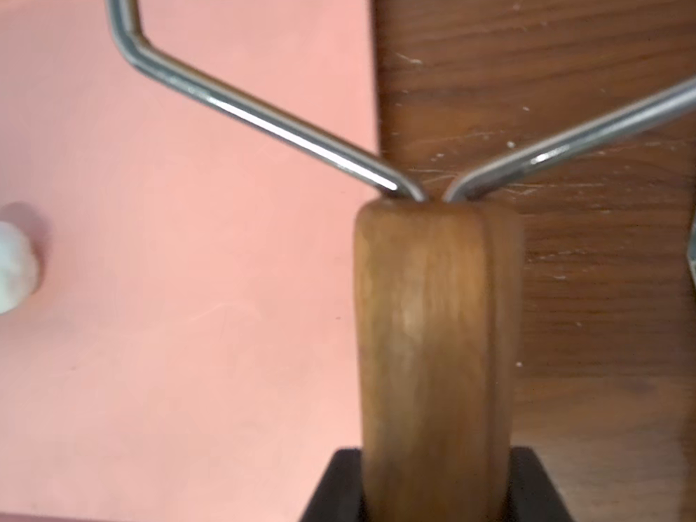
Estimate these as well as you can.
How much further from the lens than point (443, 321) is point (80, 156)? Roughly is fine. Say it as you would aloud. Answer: Nineteen centimetres.
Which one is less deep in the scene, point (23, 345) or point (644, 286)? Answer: Point (644, 286).
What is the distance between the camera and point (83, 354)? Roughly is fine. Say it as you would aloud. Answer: Twenty-six centimetres.
